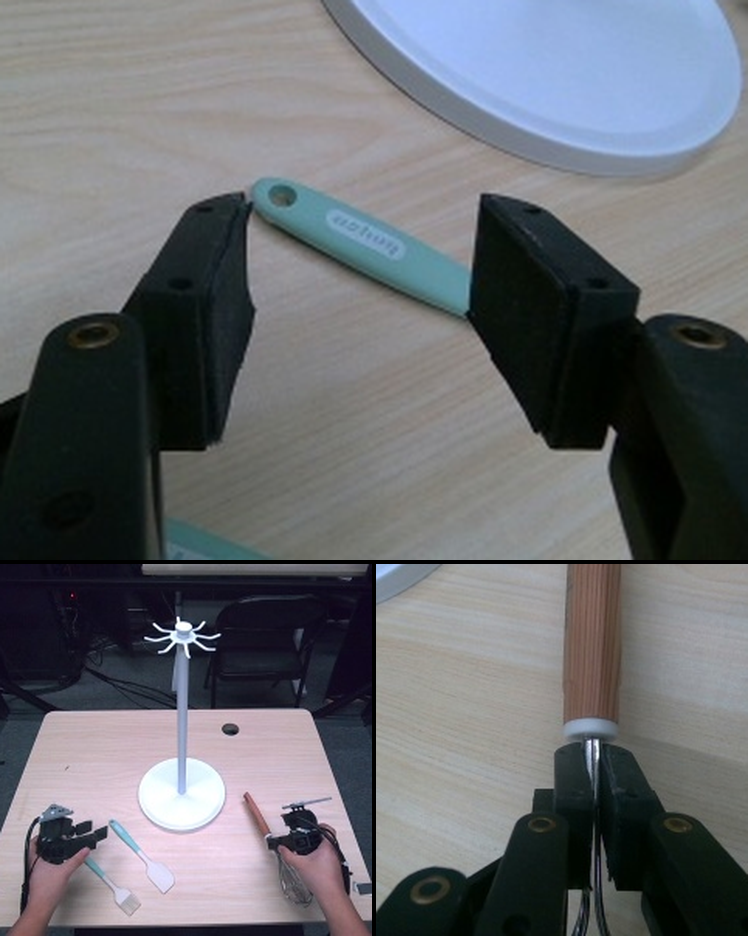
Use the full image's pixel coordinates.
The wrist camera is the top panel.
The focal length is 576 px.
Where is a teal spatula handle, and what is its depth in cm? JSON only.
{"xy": [348, 234], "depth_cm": 16.0}
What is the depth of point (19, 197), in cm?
14.8
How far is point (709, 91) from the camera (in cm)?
24.4
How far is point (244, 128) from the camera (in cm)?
17.9
